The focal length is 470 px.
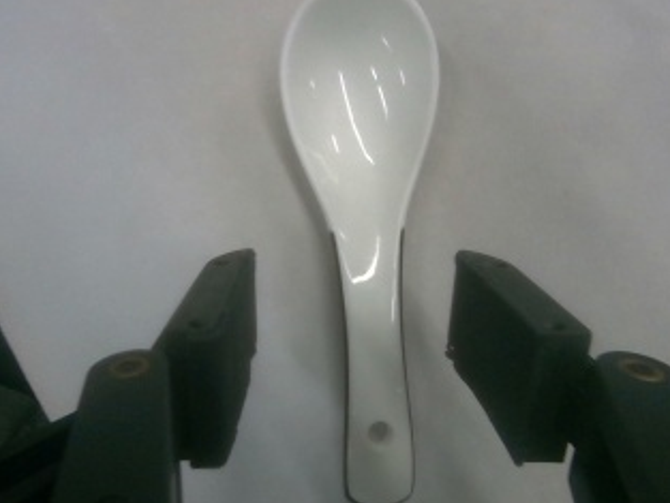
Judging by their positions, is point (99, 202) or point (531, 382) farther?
point (99, 202)

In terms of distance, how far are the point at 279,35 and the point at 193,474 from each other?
0.421ft

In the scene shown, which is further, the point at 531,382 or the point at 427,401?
the point at 427,401

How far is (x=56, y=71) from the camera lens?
0.452 feet

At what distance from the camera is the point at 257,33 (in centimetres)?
14.3

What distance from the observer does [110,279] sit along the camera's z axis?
127 millimetres

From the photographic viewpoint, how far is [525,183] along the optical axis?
13.7 cm

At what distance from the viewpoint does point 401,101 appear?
0.394 ft

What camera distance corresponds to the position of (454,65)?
0.470ft

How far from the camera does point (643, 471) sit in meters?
0.050

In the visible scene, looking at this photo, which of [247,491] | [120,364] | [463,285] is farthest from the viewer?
[247,491]

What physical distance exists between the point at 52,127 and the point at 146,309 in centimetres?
6.3

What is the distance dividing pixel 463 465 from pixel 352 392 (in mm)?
34

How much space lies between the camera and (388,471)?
0.121 m

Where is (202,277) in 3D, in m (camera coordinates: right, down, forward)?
(-0.026, 0.005, 0.089)

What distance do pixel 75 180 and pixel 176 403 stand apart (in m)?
0.093

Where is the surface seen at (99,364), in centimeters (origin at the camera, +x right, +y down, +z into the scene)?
(-3.5, 1.7, 6.6)
